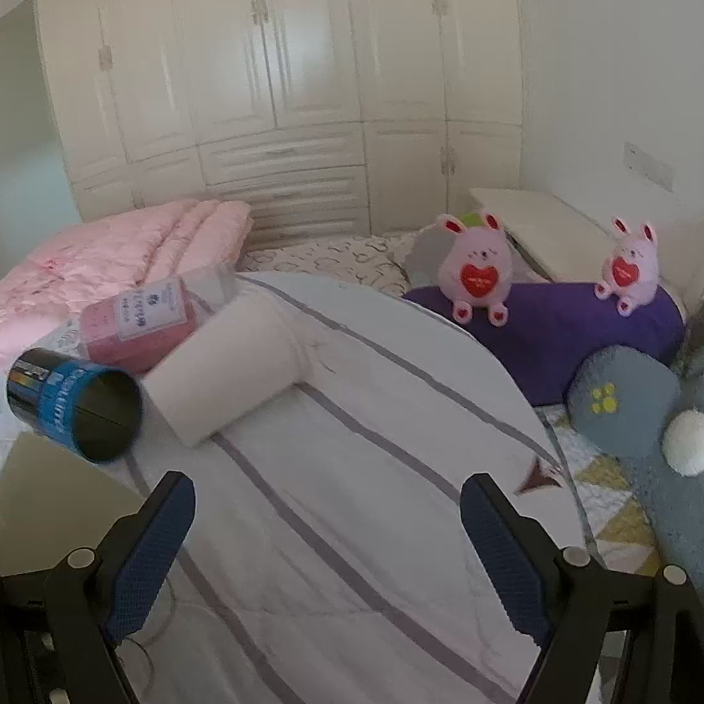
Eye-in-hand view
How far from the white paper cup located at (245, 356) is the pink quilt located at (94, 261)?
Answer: 1061 millimeters
